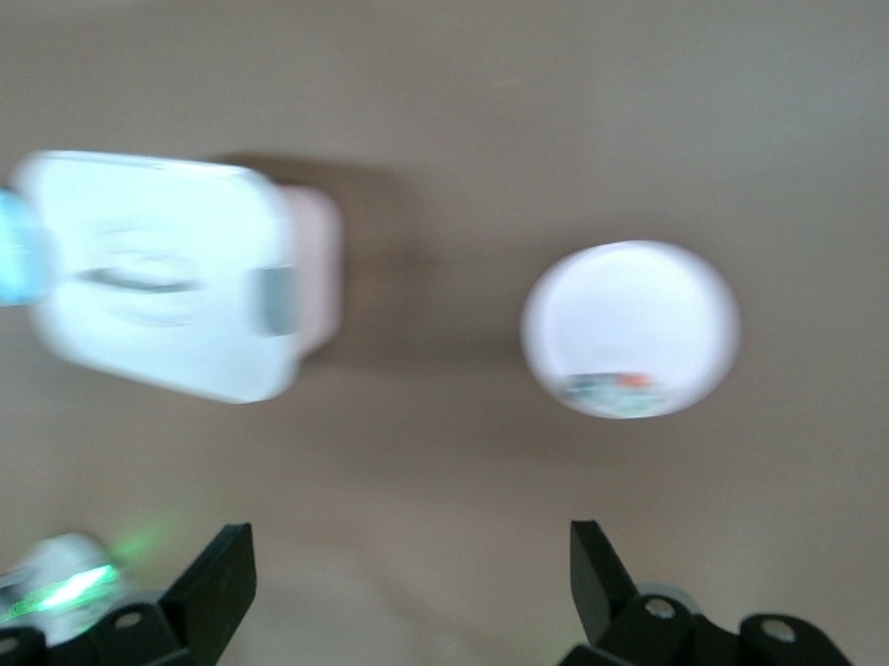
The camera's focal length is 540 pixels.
The plate at (631,312) measures 21.5cm across.
The white box at (153,271) is at a depth of 54.9cm.
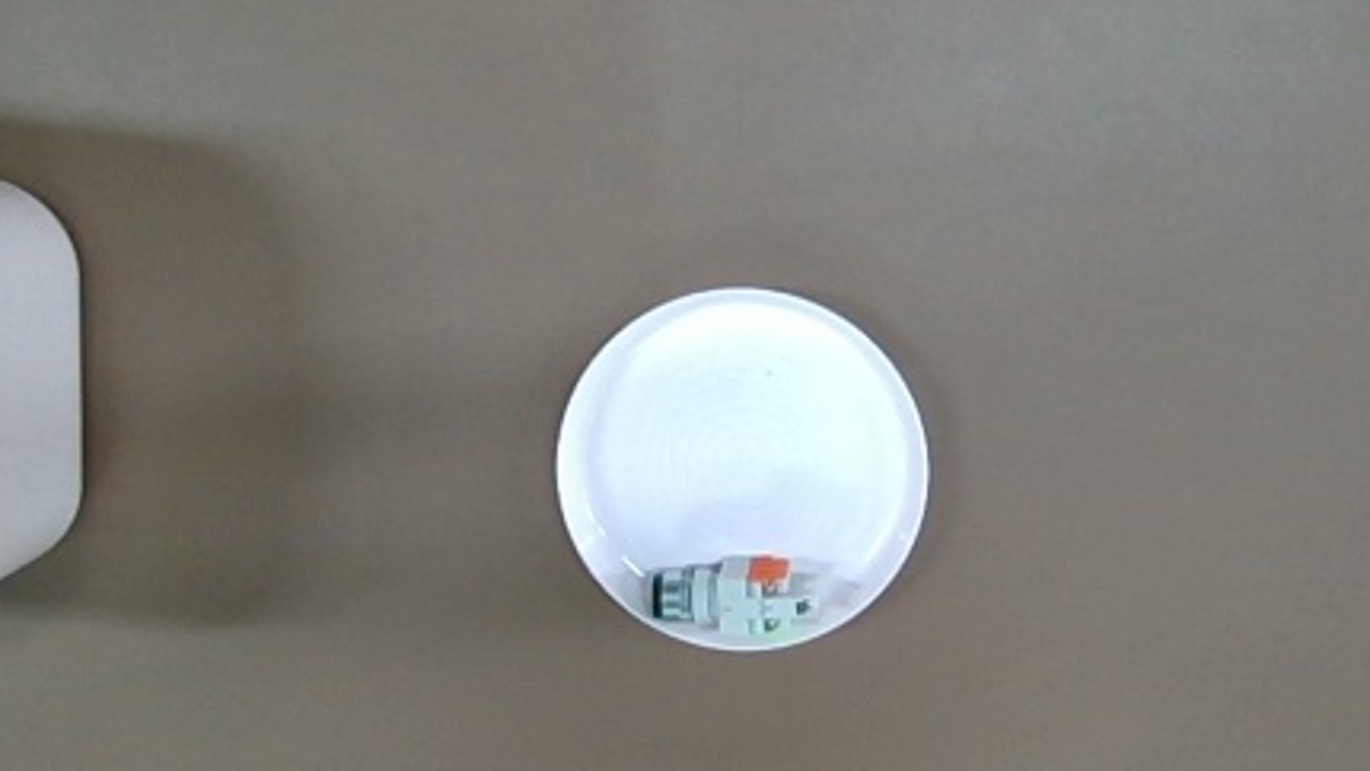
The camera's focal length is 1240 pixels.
The pink plate at (743,425) measures 18.5cm across.
The pink plate at (743,425) is at a depth of 61.8cm.
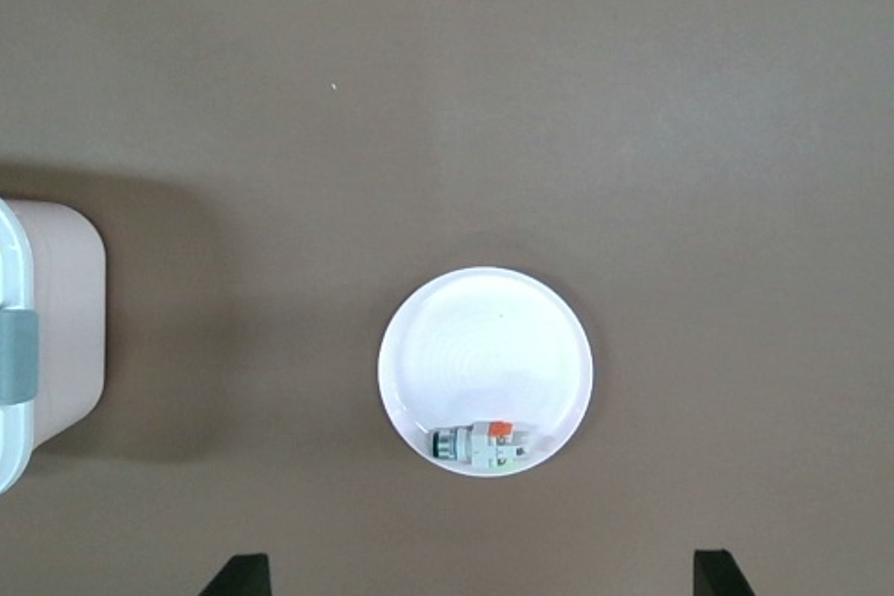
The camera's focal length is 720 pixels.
The white plate at (489,337) measures 18.5cm across.
The white plate at (489,337) is at a depth of 62.0cm.
